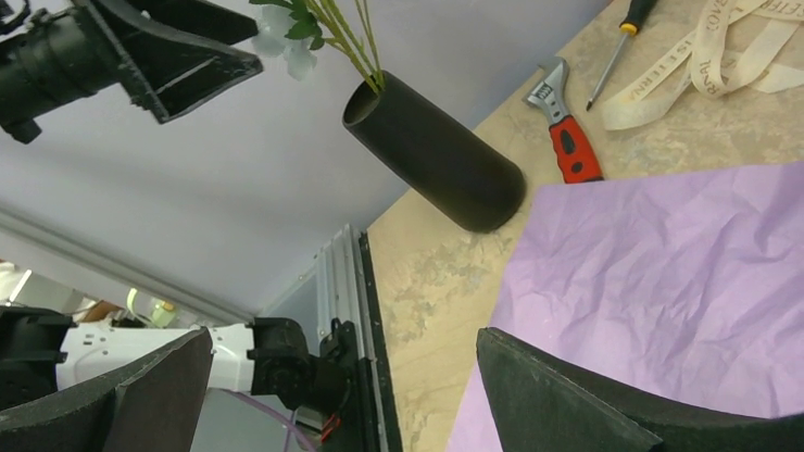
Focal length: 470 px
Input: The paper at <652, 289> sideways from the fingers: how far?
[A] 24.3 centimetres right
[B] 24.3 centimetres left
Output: A
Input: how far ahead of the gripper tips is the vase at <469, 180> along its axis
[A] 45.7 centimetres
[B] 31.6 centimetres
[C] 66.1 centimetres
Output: B
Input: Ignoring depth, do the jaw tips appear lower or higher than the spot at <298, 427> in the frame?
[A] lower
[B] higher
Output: B
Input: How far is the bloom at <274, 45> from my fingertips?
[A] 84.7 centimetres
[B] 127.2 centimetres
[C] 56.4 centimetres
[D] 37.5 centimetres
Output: D
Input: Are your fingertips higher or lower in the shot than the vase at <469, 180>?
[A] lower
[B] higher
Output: A
